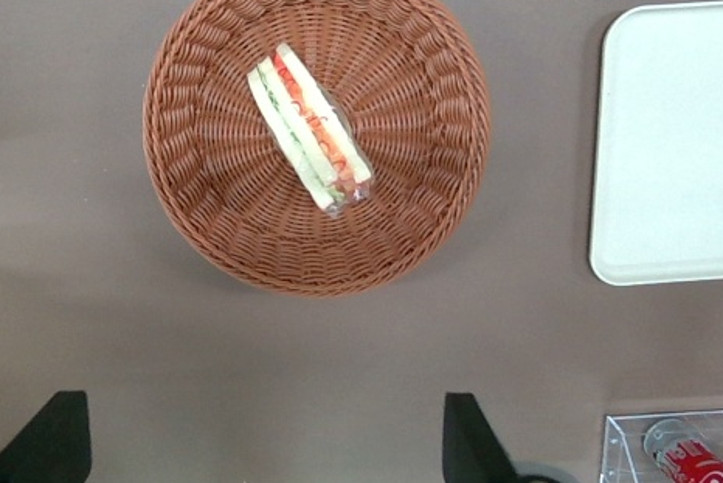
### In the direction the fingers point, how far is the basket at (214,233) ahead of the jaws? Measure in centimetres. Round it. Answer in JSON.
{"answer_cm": 38}

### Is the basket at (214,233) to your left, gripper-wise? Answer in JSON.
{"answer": true}

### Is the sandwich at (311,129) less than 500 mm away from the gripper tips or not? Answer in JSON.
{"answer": true}

